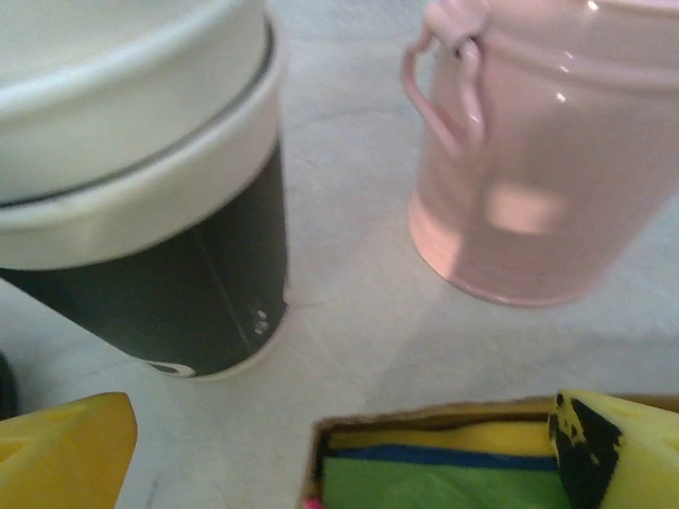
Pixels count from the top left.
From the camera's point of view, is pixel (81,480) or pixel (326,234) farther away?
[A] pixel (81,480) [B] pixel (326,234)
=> B
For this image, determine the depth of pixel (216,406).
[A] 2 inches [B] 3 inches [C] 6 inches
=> C
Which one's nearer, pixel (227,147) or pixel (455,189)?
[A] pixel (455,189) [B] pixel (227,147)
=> B
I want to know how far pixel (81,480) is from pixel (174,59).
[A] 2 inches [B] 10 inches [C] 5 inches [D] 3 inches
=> D
